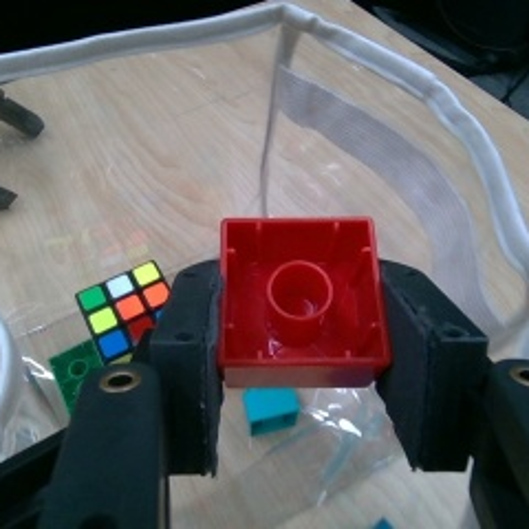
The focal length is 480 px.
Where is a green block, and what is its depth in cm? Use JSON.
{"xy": [76, 362], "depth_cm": 31.0}
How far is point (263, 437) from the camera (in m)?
0.307
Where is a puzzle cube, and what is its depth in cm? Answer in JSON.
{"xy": [120, 303], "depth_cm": 29.8}
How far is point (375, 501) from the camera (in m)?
0.286
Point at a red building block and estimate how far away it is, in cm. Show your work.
Location: (318, 283)
Endpoints: (304, 219), (304, 386)
Size in pixels = 386 − 219 = 167 px
Physical size ≈ 3.7 cm
Depth = focal length × physical size / size in pixels = 480 × 3.7 / 167 = 10.6 cm
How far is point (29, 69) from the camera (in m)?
0.202
